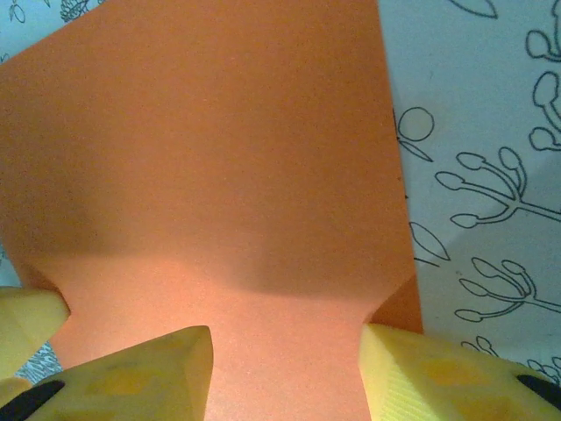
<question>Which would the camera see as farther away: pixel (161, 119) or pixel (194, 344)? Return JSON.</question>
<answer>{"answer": "pixel (161, 119)"}</answer>
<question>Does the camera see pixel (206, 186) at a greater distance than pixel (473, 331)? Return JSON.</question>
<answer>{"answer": true}</answer>
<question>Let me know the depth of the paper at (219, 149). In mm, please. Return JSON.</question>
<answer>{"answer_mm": 93}</answer>
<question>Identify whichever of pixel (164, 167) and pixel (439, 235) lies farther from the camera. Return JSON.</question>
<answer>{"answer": "pixel (164, 167)"}</answer>
